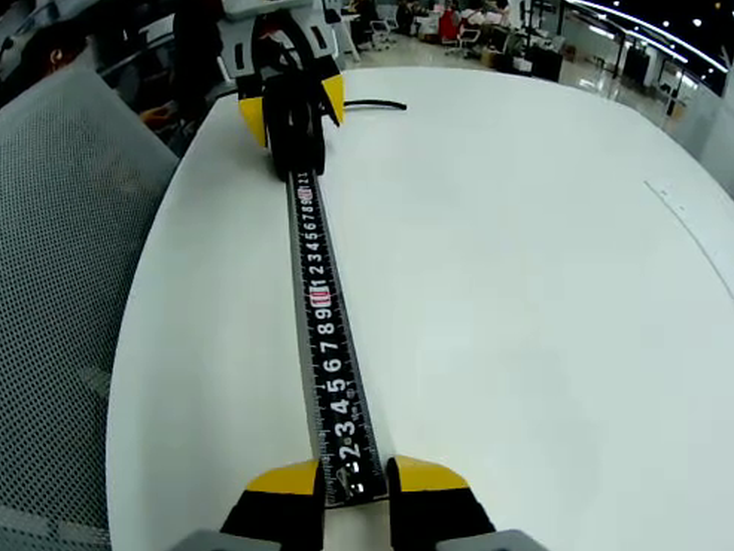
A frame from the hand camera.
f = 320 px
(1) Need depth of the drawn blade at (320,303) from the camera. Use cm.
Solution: 16.4 cm
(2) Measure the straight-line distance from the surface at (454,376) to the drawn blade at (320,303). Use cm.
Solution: 7.9 cm
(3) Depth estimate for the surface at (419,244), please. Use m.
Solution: 0.205 m
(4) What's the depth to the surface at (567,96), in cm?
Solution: 53.4 cm
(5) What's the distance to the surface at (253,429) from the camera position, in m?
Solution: 0.130 m
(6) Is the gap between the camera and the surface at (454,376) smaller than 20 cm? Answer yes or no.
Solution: Yes
